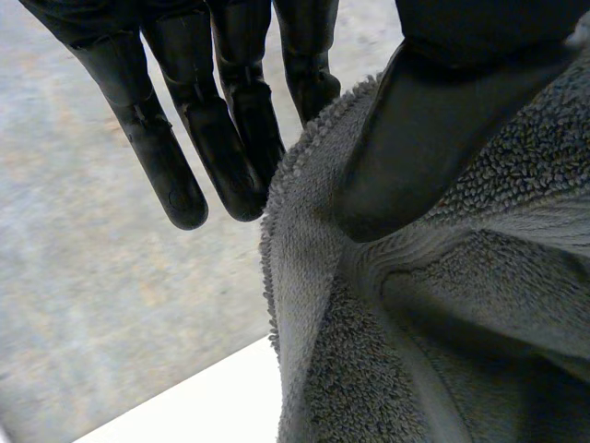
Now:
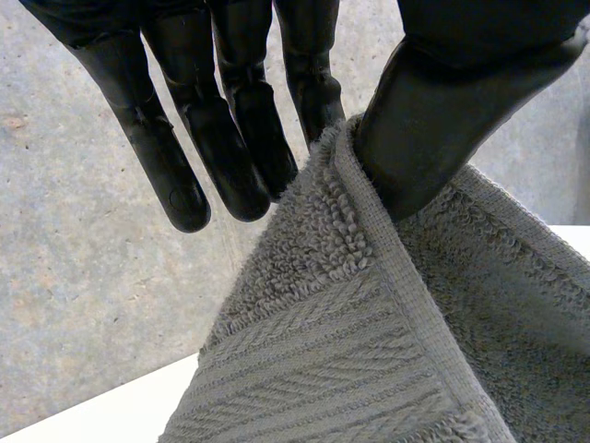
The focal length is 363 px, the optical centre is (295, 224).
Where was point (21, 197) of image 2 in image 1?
[129, 192]
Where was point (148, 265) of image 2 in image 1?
[244, 239]
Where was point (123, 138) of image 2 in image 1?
hidden
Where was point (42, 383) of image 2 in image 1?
[173, 352]
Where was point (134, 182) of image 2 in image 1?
hidden
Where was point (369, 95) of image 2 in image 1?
hidden
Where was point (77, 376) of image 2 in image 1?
[199, 345]
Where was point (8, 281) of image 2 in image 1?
[131, 266]
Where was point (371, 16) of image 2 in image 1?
out of view
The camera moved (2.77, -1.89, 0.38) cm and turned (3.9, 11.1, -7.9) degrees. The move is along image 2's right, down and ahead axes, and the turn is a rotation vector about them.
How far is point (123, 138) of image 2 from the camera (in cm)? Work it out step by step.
In image 1: hidden, so can't triangulate
Estimated depth: about 55.3 cm
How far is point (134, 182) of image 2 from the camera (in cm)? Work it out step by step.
In image 1: hidden, so can't triangulate
Estimated depth: about 56.0 cm
